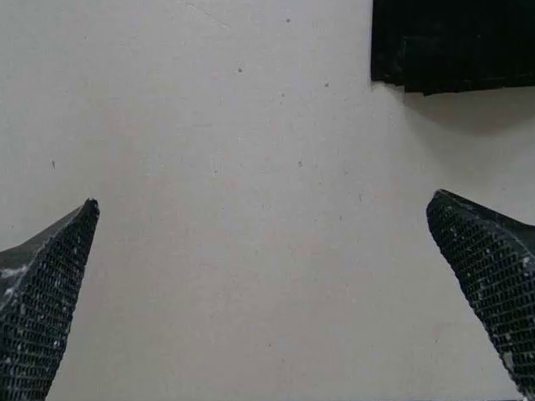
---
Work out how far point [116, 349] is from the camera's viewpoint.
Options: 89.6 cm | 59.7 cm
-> 59.7 cm
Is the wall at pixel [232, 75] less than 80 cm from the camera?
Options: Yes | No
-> Yes
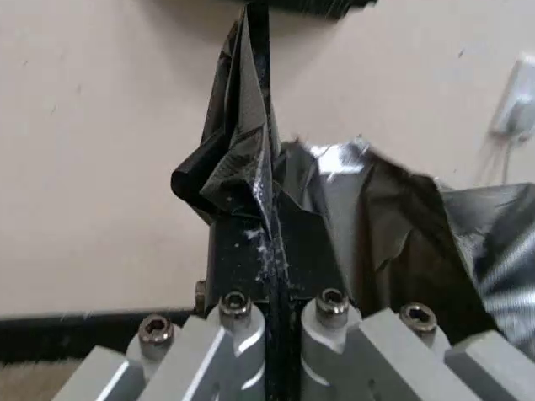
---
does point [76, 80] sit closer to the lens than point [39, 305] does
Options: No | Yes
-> Yes
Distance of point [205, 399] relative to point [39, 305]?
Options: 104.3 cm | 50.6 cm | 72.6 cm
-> 50.6 cm
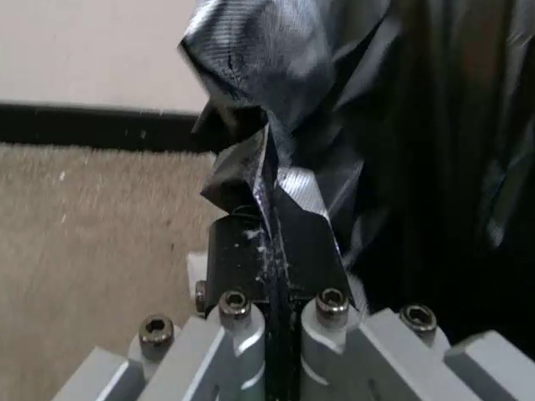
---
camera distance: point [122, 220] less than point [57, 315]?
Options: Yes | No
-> No
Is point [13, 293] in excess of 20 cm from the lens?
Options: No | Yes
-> Yes
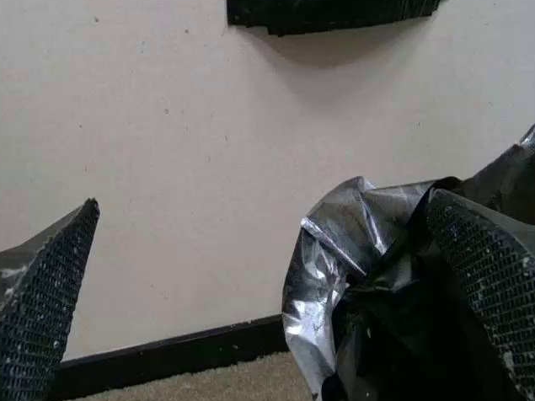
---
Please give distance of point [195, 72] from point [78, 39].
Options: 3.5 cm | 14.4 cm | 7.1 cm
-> 14.4 cm
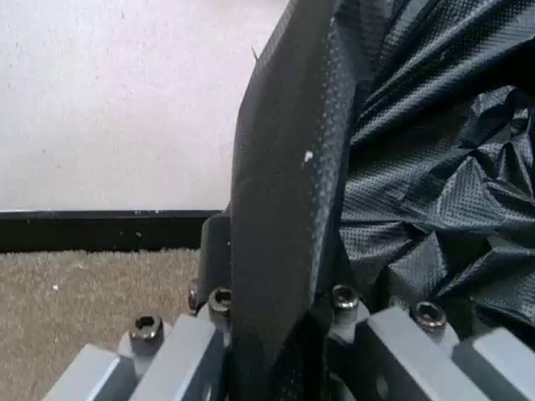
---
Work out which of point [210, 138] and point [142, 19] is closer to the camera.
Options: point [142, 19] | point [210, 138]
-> point [142, 19]
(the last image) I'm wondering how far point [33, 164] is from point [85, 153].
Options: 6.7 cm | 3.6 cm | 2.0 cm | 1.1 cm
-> 6.7 cm
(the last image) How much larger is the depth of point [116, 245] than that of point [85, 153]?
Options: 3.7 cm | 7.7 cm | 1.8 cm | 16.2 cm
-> 7.7 cm
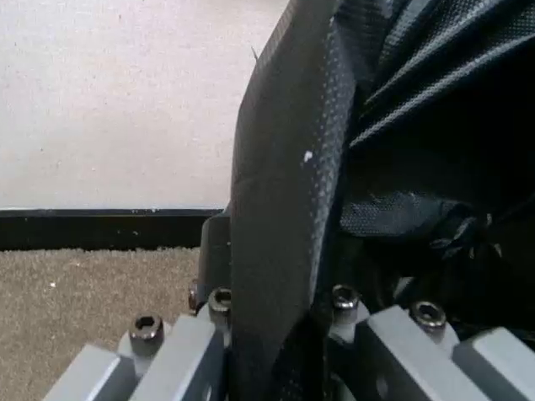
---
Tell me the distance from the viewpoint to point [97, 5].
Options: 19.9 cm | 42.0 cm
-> 42.0 cm
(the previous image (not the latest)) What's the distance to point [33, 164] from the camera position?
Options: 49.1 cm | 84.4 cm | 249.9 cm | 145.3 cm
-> 49.1 cm
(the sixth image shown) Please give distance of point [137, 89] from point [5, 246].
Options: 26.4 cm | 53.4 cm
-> 26.4 cm
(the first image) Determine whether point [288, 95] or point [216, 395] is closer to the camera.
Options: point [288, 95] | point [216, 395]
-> point [288, 95]
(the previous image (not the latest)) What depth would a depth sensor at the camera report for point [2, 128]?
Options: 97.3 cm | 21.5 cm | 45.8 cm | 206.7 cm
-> 45.8 cm
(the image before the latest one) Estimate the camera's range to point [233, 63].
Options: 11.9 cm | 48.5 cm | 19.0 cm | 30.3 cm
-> 48.5 cm
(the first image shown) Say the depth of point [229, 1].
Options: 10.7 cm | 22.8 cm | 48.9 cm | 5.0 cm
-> 48.9 cm
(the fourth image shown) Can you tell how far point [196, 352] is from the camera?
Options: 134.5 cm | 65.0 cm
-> 65.0 cm
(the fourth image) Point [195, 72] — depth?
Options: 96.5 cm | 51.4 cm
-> 51.4 cm
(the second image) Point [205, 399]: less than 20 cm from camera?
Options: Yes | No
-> Yes
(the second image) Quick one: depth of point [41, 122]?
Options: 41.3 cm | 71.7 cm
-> 41.3 cm
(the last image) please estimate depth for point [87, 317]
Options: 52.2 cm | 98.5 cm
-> 52.2 cm
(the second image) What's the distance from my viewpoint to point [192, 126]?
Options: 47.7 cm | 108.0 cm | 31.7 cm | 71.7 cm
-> 47.7 cm
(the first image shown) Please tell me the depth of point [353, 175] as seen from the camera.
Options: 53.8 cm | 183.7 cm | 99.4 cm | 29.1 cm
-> 53.8 cm
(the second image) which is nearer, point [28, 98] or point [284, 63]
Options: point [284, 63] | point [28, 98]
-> point [28, 98]
